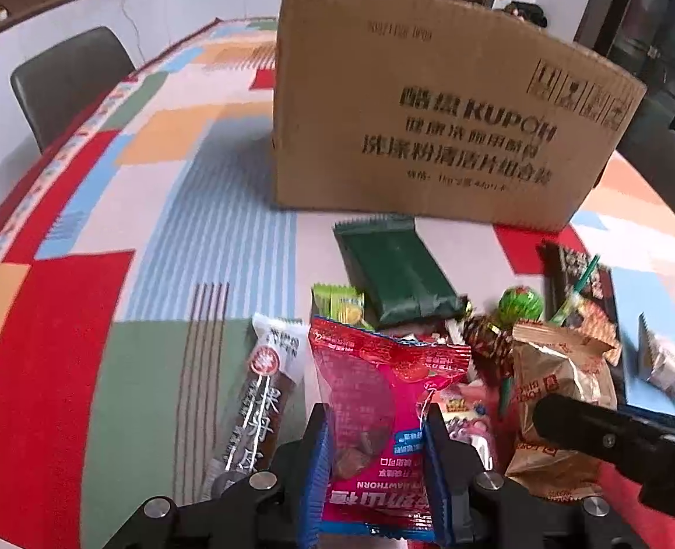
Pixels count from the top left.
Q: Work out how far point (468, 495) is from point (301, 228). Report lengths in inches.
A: It comes to 7.3 in.
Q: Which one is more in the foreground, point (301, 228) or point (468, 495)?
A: Point (468, 495).
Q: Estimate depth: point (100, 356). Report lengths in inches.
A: That's 6.1 in.
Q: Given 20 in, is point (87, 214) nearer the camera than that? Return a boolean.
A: True
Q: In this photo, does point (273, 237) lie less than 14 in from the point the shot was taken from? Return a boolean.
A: True
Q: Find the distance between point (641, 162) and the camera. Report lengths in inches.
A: Somewhere near 19.4 in.
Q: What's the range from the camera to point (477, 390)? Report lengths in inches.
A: I'd estimate 6.1 in.
